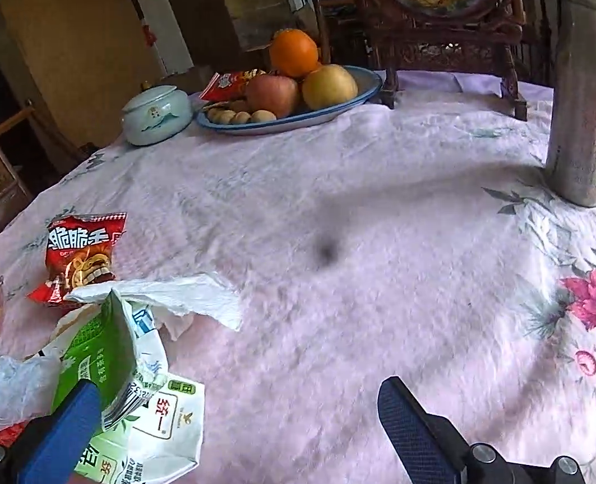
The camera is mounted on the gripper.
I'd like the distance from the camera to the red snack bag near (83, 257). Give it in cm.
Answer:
About 24.7 cm.
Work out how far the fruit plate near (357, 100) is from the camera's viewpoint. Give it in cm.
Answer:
About 45.5 cm.
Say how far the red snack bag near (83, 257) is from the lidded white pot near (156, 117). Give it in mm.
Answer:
About 372 mm.
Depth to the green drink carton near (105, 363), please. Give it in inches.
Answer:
About 5.3 in.
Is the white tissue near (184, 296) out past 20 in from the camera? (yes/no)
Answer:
No.
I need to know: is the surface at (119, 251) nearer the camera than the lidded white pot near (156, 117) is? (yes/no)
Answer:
Yes.
